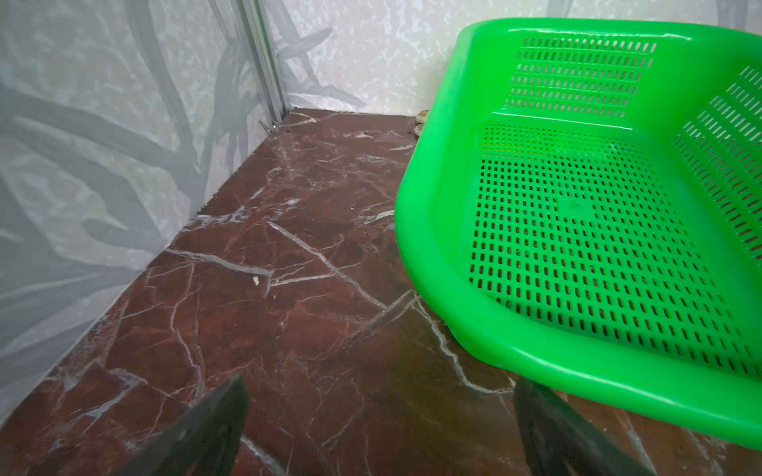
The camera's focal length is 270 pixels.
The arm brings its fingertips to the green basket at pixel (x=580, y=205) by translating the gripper 184 mm right, 2 mm up and 167 mm forward.
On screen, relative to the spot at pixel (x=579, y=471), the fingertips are higher.
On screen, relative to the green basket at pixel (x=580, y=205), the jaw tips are lower.
